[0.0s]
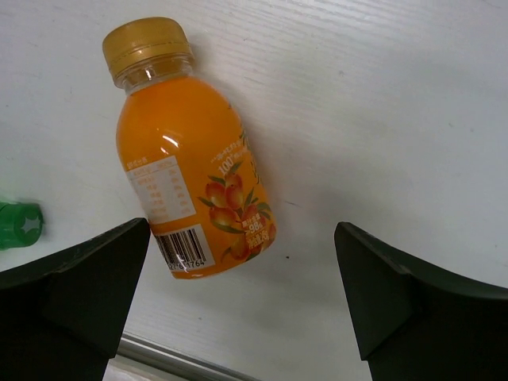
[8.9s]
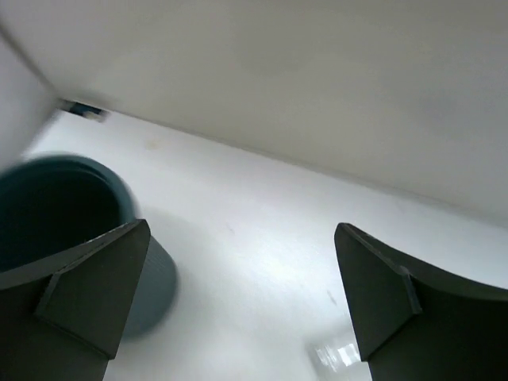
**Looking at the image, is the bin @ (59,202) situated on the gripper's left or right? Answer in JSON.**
{"estimate": "left"}

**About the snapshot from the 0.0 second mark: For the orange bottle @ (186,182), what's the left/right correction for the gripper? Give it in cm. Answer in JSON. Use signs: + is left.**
{"left_cm": 2.3}

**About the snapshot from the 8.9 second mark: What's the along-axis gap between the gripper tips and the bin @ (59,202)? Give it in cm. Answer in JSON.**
{"estimate_cm": 18.4}

